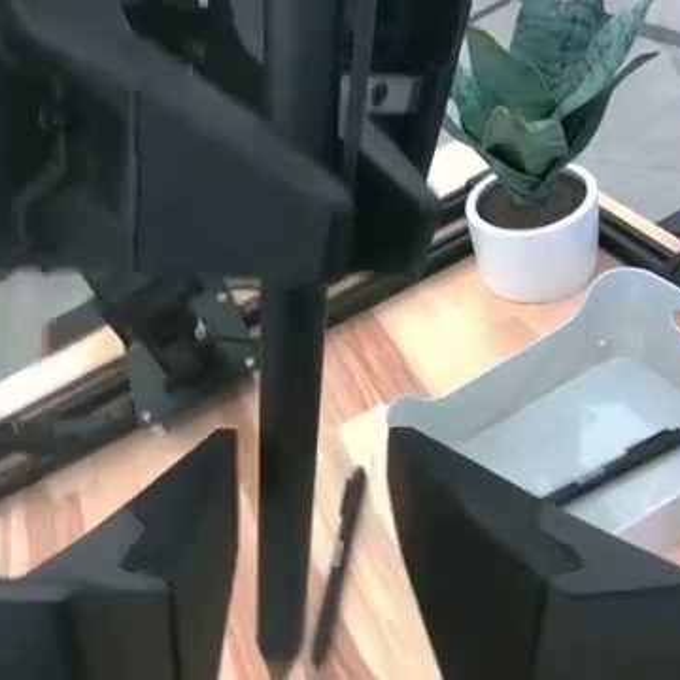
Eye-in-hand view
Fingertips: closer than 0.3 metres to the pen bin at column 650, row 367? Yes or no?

No.

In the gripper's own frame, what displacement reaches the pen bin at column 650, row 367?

Right 0.260 metres; down 0.106 metres; forward 0.290 metres.

